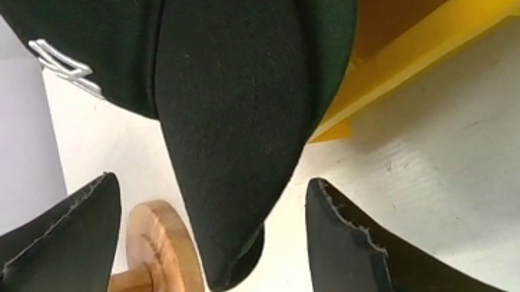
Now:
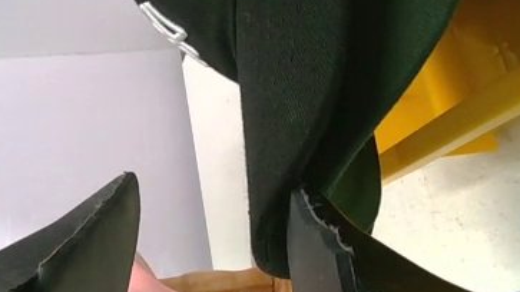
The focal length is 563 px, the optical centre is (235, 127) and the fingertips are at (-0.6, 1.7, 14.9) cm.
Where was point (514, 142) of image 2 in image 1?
[364, 128]
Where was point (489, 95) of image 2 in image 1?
[344, 86]
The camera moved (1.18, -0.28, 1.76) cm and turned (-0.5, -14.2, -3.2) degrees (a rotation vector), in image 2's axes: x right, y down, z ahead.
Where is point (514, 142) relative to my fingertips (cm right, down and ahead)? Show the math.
Match in image 1: (364, 128)
Lens distortion: small
Corrected for the turn = (364, 128) rotated by (0.5, 14.2, 3.2) degrees = (523, 135)
Disparity in x = 523 − 514 = 9 px, too small to triangulate
Depth by eye ≈ 26.1 cm
Right of the camera ≈ 13.1 cm
Down from the camera ≈ 0.7 cm
From the fingertips = (right, down, depth) − fingertips = (13.1, 0.7, 26.1) − (-0.6, 1.7, 14.9) = (13.7, -1.0, 11.2) cm
Between the fingers? no
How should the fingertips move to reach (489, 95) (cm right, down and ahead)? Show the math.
Match in image 1: (344, 86)
Lens distortion: small, but the point shifts too little to triangulate reliably
Depth by eye ≈ 19.0 cm
Right of the camera = (x − centre x) × depth ÷ focal length = (489 − 235) × 19.0 ÷ 563 = 8.6 cm
Down from the camera = (y − centre y) × depth ÷ focal length = (95 − 127) × 19.0 ÷ 563 = -1.1 cm
From the fingertips = (right, down, depth) − fingertips = (8.6, -1.1, 19.0) − (-0.6, 1.7, 14.9) = (9.2, -2.8, 4.1) cm
Between the fingers? no
